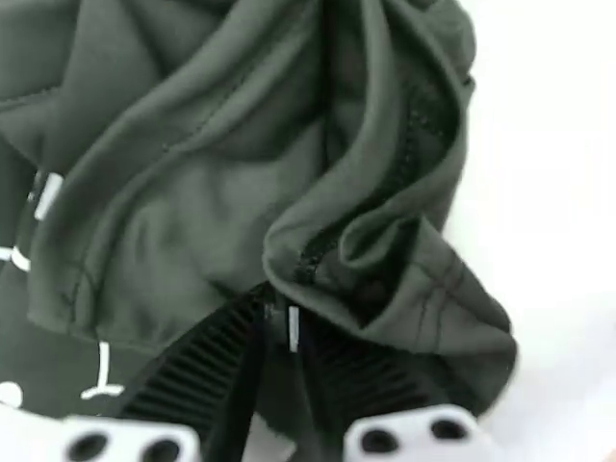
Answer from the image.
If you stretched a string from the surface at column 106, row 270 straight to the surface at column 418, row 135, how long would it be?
9.6 cm

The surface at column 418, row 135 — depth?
11.4 cm

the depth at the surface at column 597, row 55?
10.3 cm

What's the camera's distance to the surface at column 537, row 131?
11.3 cm

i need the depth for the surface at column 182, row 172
11.8 cm

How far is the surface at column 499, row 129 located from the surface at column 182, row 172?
8.3 cm

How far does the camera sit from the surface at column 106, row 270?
12.9 cm

